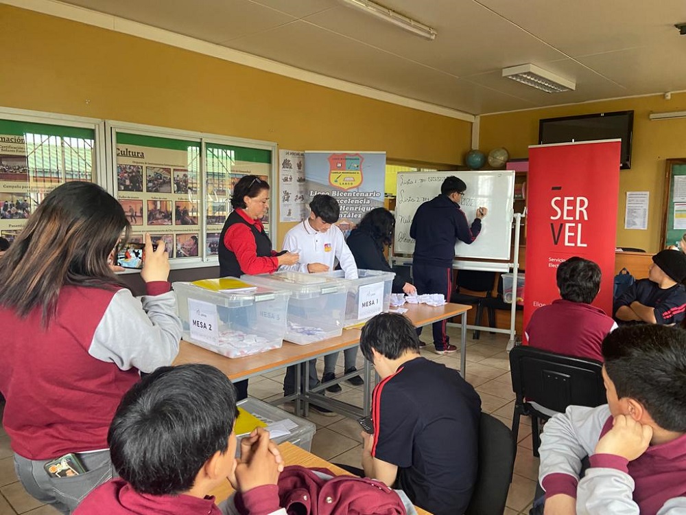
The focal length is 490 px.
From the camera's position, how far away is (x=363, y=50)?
454 cm

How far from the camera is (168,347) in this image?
1.35m

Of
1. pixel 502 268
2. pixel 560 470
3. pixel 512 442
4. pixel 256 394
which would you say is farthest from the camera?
pixel 502 268

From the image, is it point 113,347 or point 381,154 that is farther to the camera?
point 381,154

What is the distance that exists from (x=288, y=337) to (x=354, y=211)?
2.92 m

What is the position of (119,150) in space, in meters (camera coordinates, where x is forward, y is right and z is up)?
(3.91, -1.78, 0.85)

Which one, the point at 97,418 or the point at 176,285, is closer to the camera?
the point at 97,418

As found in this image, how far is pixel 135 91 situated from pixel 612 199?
3.88 metres

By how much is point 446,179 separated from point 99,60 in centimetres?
319

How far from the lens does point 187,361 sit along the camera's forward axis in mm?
2221

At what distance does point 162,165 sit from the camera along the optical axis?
4.20 meters

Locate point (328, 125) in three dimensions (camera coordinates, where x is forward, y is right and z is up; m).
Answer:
(5.57, -0.16, 1.50)

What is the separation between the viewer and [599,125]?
6617mm

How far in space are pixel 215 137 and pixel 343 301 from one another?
2.48 metres

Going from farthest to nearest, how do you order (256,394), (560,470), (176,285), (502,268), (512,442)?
(502,268), (256,394), (176,285), (512,442), (560,470)

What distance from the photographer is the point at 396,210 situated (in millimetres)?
5621

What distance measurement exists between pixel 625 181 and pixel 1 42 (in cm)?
698

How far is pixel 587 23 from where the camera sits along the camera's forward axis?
12.6ft

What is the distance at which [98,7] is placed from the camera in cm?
359

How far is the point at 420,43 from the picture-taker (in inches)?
170

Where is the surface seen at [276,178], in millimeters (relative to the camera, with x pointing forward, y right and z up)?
(5070, -690, 818)

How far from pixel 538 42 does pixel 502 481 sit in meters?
4.04

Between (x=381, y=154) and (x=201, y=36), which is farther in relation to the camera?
(x=381, y=154)
